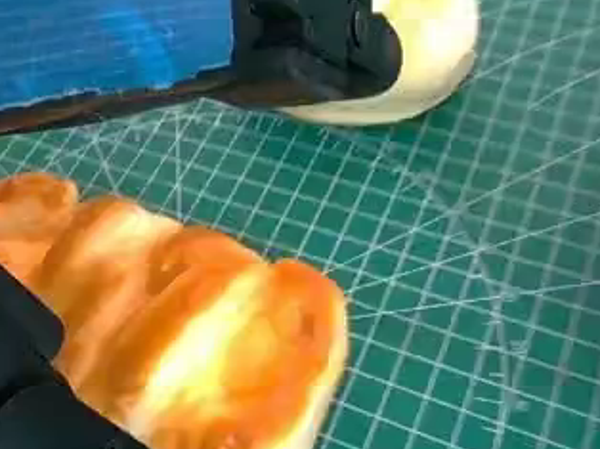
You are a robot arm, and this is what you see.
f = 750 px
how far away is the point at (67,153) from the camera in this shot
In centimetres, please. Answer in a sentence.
From where the picture was taken, the point at (67,153) is about 25.7 cm away.
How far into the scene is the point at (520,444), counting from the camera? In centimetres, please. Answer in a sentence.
The distance from the camera to the point at (520,444) is 18.9 cm.
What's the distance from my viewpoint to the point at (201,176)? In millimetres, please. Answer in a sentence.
Seen from the camera, the point at (201,176) lies at a depth of 246 mm.
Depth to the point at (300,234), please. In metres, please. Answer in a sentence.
The point at (300,234) sits 0.230 m from the camera.
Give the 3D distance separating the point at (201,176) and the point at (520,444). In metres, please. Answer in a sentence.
The actual distance between the point at (201,176) and the point at (520,444) is close to 0.124 m.
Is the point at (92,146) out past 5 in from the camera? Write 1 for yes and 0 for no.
1
